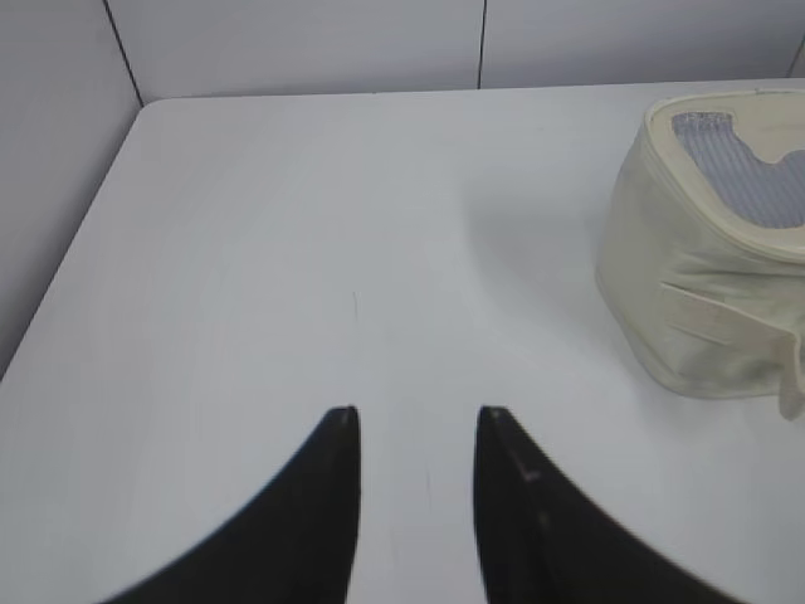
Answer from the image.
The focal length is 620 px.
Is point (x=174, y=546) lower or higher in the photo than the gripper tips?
lower
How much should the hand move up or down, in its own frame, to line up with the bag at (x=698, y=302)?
down: 2.6 in
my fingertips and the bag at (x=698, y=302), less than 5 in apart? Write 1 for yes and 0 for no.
0
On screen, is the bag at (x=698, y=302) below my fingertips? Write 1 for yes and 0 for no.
0
